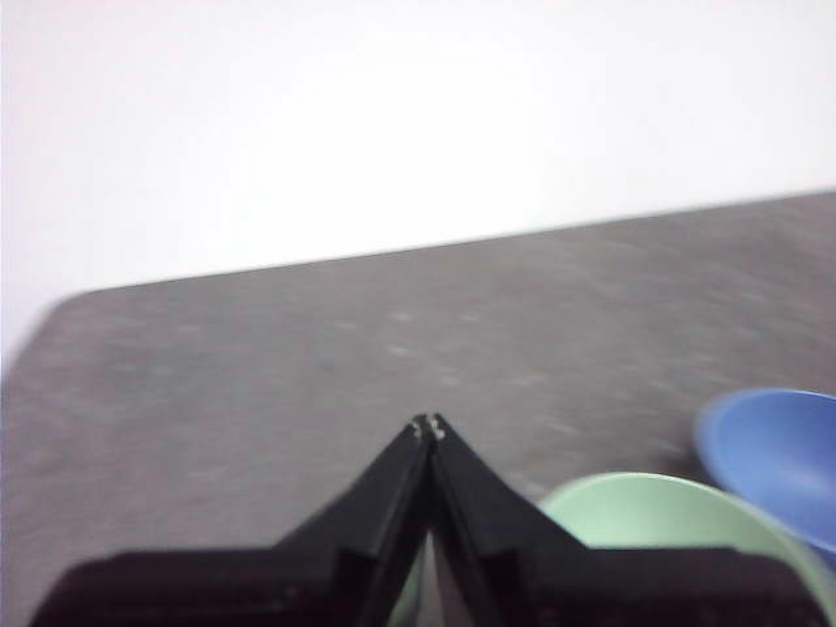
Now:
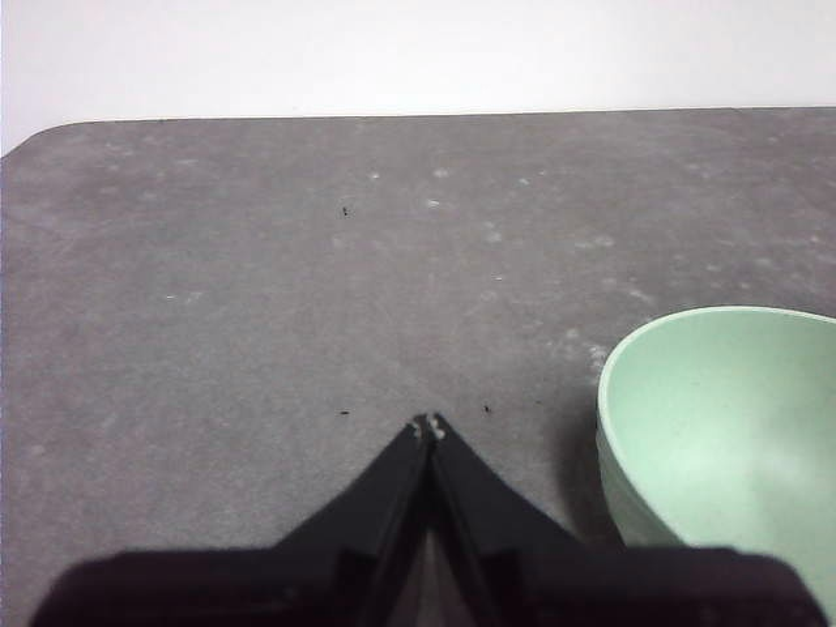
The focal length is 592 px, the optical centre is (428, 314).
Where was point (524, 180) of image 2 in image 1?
[467, 317]
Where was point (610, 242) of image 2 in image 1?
[539, 377]
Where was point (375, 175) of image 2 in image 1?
[345, 325]
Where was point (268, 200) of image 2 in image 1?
[258, 363]
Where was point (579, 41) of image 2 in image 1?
[504, 182]
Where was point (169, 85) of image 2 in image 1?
[161, 254]
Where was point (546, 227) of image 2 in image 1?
[487, 367]
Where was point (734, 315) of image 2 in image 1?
[605, 479]
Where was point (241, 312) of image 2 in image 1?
[249, 482]
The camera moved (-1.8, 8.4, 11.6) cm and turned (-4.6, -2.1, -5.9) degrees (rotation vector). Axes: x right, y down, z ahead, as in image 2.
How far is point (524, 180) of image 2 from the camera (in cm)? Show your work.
Match in image 1: (467, 317)
Lens distortion: small
Without the rotation = (467, 317) rotated by (4.6, 2.1, 5.9) degrees = (491, 275)
Shift in y = 275 - 180 = 95 px
Pixels from centre = 275 - 314 = -39 px
Depth = (focal length · move down - pixels from centre · move ahead) / shift = (592 · 8.4 - (-39) · 11.6) / 95 = (4972.8 - (-452.4)) / 95 = 5425.2 / 95 = 57.1 cm
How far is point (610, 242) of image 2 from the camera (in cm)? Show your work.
Match in image 1: (539, 377)
Lens distortion: small
Without the rotation = (539, 377) rotated by (4.6, 2.1, 5.9) degrees = (556, 342)
Shift in y = 342 - 242 = 100 px
Pixels from centre = 342 - 314 = 28 px
Depth = (focal length · move down - pixels from centre · move ahead) / shift = (592 · 8.4 - 28 · 11.6) / 100 = (4972.8 - 324.8) / 100 = 4648 / 100 = 46.5 cm
